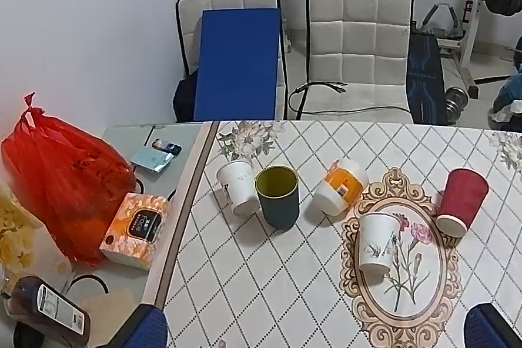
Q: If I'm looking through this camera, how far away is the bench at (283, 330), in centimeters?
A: 55.1 centimeters or so.
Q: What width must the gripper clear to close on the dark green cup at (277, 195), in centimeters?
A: Best guess: 6.6 centimeters.
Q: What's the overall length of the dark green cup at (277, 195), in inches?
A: Around 4.8 inches, longest side.
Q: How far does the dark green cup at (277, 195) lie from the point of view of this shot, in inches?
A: 25.2 inches from the camera.
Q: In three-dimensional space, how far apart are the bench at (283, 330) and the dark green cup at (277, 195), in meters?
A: Around 0.235 meters.
